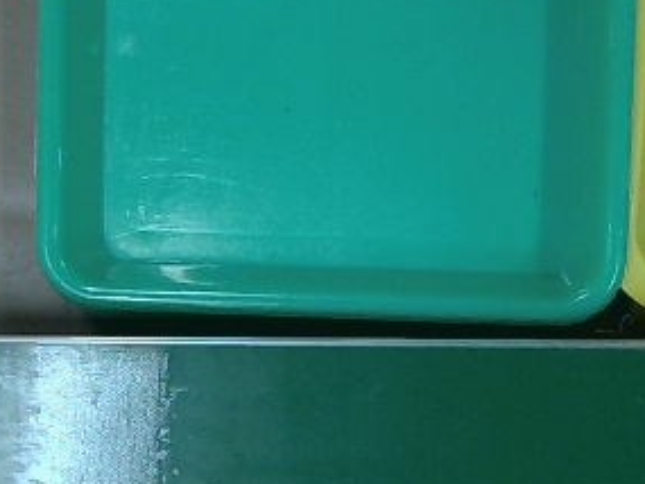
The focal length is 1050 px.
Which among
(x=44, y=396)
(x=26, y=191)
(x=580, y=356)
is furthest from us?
(x=26, y=191)

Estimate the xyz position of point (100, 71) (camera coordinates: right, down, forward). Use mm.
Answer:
(-97, -75, 479)

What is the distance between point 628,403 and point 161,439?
181 millimetres

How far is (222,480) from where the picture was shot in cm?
41.0

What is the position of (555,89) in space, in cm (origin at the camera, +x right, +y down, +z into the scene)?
(10.1, -6.6, 45.5)

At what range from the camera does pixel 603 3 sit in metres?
0.43

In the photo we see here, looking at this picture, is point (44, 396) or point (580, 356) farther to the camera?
point (44, 396)

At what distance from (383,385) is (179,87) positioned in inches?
6.63

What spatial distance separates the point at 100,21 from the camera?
0.48 metres

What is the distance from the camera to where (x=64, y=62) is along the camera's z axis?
46.8 centimetres

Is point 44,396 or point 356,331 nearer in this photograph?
point 44,396

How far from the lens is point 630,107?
0.43 m

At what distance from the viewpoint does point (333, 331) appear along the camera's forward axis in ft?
1.50

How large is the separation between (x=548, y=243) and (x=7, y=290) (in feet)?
0.81

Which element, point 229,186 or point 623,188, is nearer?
point 623,188

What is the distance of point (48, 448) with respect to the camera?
419mm

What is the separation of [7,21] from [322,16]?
0.14 metres

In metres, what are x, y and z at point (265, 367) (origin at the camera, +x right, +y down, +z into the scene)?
(-0.022, 0.049, 0.408)

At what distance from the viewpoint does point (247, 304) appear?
1.478ft

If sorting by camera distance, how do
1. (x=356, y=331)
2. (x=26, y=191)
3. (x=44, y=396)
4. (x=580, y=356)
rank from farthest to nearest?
(x=26, y=191), (x=356, y=331), (x=44, y=396), (x=580, y=356)

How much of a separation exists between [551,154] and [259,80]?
0.13 meters

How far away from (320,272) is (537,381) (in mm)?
117

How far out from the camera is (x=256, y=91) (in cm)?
47.3
